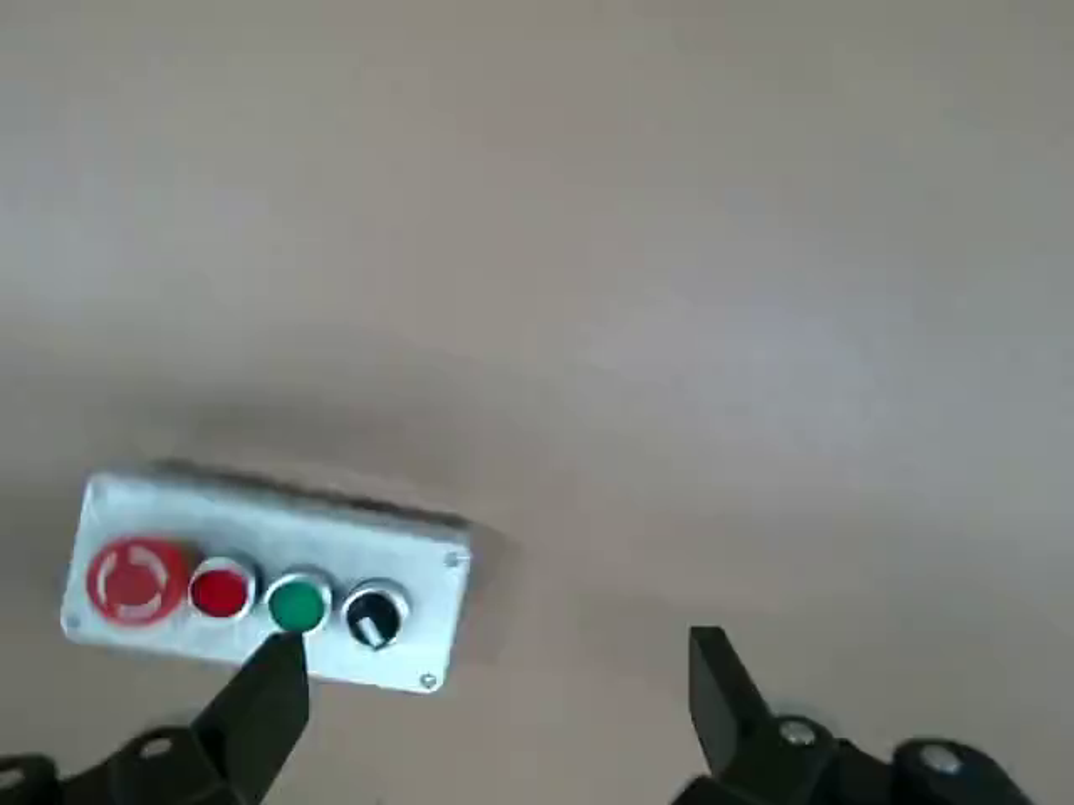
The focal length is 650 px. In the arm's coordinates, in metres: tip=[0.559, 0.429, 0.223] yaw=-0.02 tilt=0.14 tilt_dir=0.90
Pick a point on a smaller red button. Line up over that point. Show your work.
Smaller red button: at (225, 582)
Where the gripper would land: (494, 499)
Gap right in the image ≈ -0.117 m
Gap up in the image ≈ -0.021 m
Image right, in the arm's axes = (cos(yaw), sin(yaw)) = (cos(-0.02), sin(-0.02)) = (1.000, -0.020)
Image up, in the arm's axes = (-sin(yaw), cos(yaw)) = (0.020, 1.000)
Move = gap right × image right + gap up × image up = -0.117 × (1.000, -0.020) + (-0.021) × (0.020, 1.000) = (-0.117, -0.019) m
Goal = tip + move = (0.559, 0.429) + (-0.117, -0.019) = (0.442, 0.410) m
Length of the move = √((-0.117)² + (-0.019)²) = 0.119 m
Lined up already (within 0.02 m)? 0.119 ≥ 0.02, so no
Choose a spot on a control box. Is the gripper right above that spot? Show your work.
Control box: at (195, 562)
Where the gripper would land: (494, 499)
Gap right in the image ≈ -0.132 m
Gap up in the image ≈ -0.015 m
Image right, in the arm's axes = (cos(yaw), sin(yaw)) = (cos(-0.02), sin(-0.02)) = (1.000, -0.020)
Image up, in the arm's axes = (-sin(yaw), cos(yaw)) = (0.020, 1.000)
Move = gap right × image right + gap up × image up = -0.132 × (1.000, -0.020) + (-0.015) × (0.020, 1.000) = (-0.132, -0.012) m
Goal = tip + move = (0.559, 0.429) + (-0.132, -0.012) = (0.427, 0.417) m
Length of the move = √((-0.132)² + (-0.012)²) = 0.133 m
Lined up (within 0.02 m)? 0.133 ≥ 0.02, so no
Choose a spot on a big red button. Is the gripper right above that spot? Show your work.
Big red button: at (140, 574)
Where the gripper would land: (494, 499)
Gap right in the image ≈ -0.147 m
Gap up in the image ≈ -0.015 m
Image right, in the arm's axes = (cos(yaw), sin(yaw)) = (cos(-0.02), sin(-0.02)) = (1.000, -0.020)
Image up, in the arm's axes = (-sin(yaw), cos(yaw)) = (0.020, 1.000)
Move = gap right × image right + gap up × image up = -0.147 × (1.000, -0.020) + (-0.015) × (0.020, 1.000) = (-0.147, -0.012) m
Goal = tip + move = (0.559, 0.429) + (-0.147, -0.012) = (0.412, 0.417) m
Length of the move = √((-0.147)² + (-0.012)²) = 0.147 m
Lined up (within 0.02 m)? 0.147 ≥ 0.02, so no
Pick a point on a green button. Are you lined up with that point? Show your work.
Green button: at (296, 596)
Where the gripper would land: (494, 499)
Gap right in the image ≈ -0.086 m
Gap up in the image ≈ -0.028 m
Image right, in the arm's axes = (cos(yaw), sin(yaw)) = (cos(-0.02), sin(-0.02)) = (1.000, -0.020)
Image up, in the arm's axes = (-sin(yaw), cos(yaw)) = (0.020, 1.000)
Move = gap right × image right + gap up × image up = -0.086 × (1.000, -0.020) + (-0.028) × (0.020, 1.000) = (-0.087, -0.026) m
Goal = tip + move = (0.559, 0.429) + (-0.087, -0.026) = (0.472, 0.403) m
Length of the move = √((-0.087)² + (-0.026)²) = 0.091 m
Lined up (within 0.02 m)? 0.091 ≥ 0.02, so no
